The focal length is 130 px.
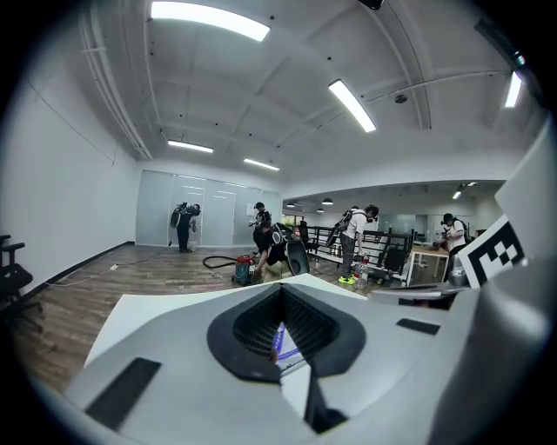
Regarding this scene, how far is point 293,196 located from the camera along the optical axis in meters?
4.943

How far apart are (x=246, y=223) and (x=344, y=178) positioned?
138.20 inches

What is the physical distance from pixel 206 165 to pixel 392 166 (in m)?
5.196

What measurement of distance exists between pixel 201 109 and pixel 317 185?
3.870 meters

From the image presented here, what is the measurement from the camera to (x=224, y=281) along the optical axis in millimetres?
1901

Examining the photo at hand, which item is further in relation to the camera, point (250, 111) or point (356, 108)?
point (250, 111)

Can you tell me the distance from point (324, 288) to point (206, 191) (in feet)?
14.437

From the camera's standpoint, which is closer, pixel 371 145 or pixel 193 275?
pixel 193 275

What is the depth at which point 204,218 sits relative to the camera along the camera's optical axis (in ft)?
12.822

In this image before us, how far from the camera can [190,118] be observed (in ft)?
8.388

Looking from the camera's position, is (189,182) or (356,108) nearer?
(356,108)

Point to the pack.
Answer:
(281, 343)

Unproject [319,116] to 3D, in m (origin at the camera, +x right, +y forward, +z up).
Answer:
(0.959, 2.548, 2.460)

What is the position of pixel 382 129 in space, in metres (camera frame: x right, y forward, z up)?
(2.472, 2.277, 2.184)

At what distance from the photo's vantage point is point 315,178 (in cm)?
408.5

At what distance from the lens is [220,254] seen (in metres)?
3.384

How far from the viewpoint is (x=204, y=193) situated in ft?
12.682

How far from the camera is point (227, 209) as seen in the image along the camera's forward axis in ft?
14.131
